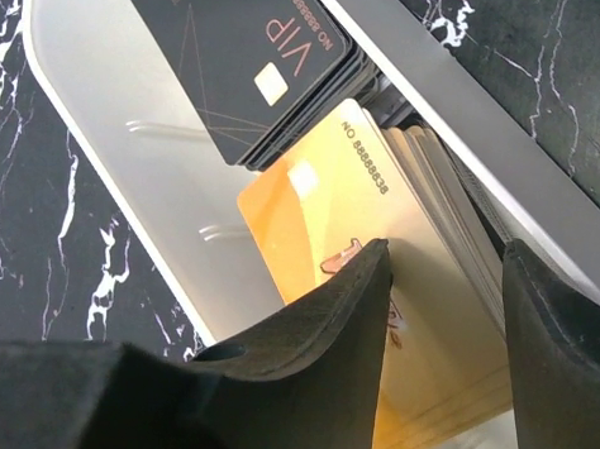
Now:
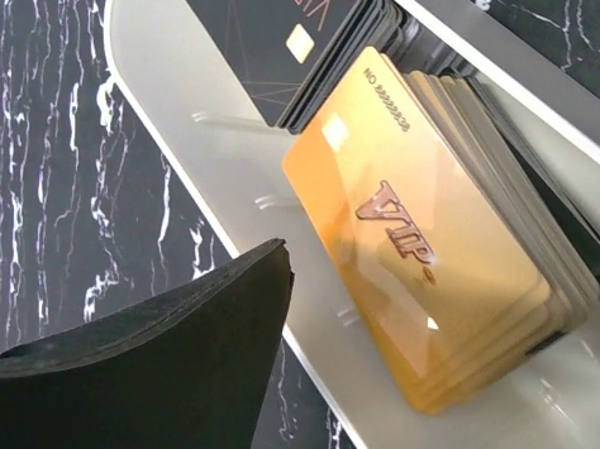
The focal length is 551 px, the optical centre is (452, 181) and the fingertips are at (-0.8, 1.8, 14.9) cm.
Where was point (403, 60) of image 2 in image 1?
[372, 104]
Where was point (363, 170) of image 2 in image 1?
[332, 223]
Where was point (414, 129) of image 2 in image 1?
[393, 193]
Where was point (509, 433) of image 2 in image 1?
out of view
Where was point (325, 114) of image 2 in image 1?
[293, 158]
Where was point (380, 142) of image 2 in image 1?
[354, 198]
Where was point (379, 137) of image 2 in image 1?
[353, 193]
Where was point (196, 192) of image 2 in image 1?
[129, 211]
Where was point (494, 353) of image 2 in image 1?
[453, 423]
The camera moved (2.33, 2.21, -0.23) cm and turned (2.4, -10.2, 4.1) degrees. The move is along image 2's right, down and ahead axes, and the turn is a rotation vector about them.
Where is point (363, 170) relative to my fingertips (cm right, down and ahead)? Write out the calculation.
In image 1: (332, 223)
Lens distortion: small
Corrected for the turn = (332, 223) rotated by (-2.4, 10.2, -4.1) degrees = (436, 250)
Disparity in y = 250 - 170 = 80 px
Pixels from centre = 250 - 181 = 69 px
Depth = (focal length * move down - pixels from centre * move ahead) / disparity = (551 * 2.21 - 69 * (-0.23)) / 80 = (1217.71 - (-15.87)) / 80 = 1233.58 / 80 = 15.4 cm
Right of the camera = (x - centre x) * depth / focal length = (363 - 452) * 15.4 / 551 = -2.5 cm
Down from the camera = (y - centre y) * depth / focal length = (170 - 181) * 15.4 / 551 = -0.3 cm
Offset = (right, down, depth) - fingertips = (-2.5, -0.3, 15.4) - (-0.8, 1.8, 14.9) = (-1.7, -2.1, 0.5) cm
Would the fingertips close on that exact spot? no
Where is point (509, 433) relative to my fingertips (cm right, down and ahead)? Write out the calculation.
In image 1: out of view, so can't triangulate
Depth ~ 17.4 cm
Right of the camera = (x - centre x) * depth / focal length = (509 - 452) * 17.4 / 551 = 1.8 cm
Down from the camera = (y - centre y) * depth / focal length = (433 - 181) * 17.4 / 551 = 8.0 cm
Offset = (right, down, depth) - fingertips = (1.8, 8.0, 17.4) - (-0.8, 1.8, 14.9) = (2.6, 6.2, 2.5) cm
Would the fingertips close on that exact spot? no
